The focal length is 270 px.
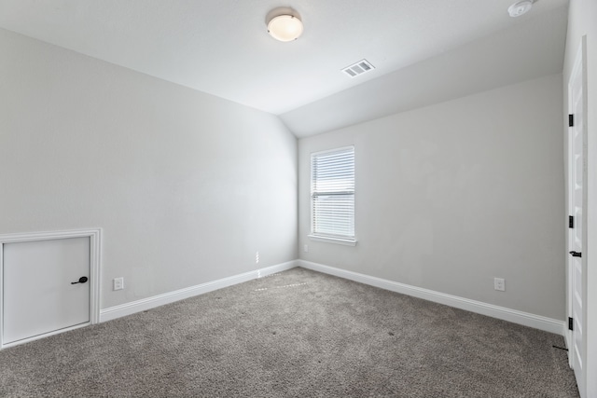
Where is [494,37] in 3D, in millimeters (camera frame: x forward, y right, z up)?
(2342, 1725, 1418)

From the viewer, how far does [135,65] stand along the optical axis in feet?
9.42

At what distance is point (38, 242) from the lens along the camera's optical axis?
245 centimetres

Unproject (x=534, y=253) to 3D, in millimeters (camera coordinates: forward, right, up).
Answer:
(2545, 2257, -516)

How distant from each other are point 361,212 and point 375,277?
0.95 meters

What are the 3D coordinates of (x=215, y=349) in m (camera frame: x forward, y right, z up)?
(2.23, -0.70, -1.26)

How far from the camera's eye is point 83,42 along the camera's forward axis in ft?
8.07

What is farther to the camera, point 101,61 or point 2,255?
point 101,61

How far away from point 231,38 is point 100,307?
116 inches

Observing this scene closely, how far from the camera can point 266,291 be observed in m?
3.60

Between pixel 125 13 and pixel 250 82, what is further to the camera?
pixel 250 82

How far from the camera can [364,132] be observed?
3928 mm

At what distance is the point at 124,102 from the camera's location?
2.91 meters

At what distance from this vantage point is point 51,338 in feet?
7.89

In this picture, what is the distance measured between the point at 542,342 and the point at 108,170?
14.4ft

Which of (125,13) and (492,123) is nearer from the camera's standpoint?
(125,13)

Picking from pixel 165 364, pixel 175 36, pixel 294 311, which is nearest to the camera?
pixel 165 364

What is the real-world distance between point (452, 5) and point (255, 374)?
308 cm

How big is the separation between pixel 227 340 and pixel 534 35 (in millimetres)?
3689

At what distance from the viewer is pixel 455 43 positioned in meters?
2.47

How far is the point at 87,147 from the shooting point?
2.68m

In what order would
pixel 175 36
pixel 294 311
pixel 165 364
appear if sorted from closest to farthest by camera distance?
1. pixel 165 364
2. pixel 175 36
3. pixel 294 311

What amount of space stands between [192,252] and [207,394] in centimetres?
199
